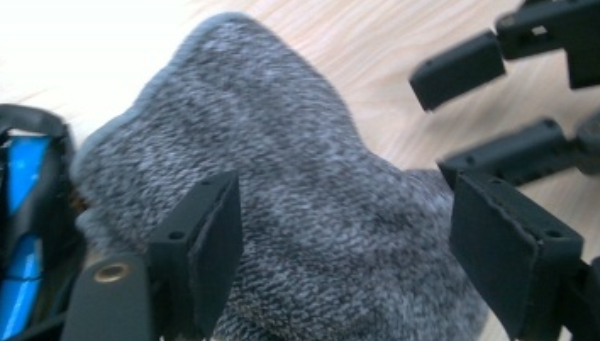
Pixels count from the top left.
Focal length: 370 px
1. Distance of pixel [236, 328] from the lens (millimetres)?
108
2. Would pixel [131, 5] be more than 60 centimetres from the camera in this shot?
No
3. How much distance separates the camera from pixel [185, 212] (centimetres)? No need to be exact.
8
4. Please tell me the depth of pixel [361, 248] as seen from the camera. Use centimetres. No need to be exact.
13
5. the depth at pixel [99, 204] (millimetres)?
121
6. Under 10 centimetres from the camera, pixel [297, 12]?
No
